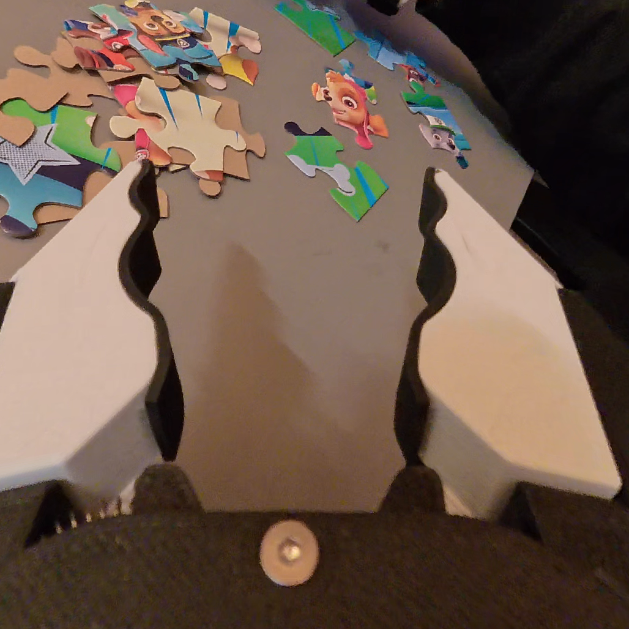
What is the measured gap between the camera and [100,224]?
0.335ft

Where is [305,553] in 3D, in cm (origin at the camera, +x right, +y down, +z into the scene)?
(-0.1, 2.4, 5.8)

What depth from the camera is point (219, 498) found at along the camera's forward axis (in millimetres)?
187

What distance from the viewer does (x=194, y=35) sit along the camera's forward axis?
27.7 cm

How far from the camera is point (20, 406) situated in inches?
2.79

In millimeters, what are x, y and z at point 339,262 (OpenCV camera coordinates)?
(12, -31, 259)

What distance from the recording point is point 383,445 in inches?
8.99

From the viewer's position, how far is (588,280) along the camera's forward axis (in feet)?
1.51

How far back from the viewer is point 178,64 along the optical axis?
249 mm

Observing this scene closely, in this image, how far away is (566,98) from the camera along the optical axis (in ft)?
1.13

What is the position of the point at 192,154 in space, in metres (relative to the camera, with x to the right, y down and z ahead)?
(-0.063, -0.083, 0.237)

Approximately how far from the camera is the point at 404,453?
0.714ft
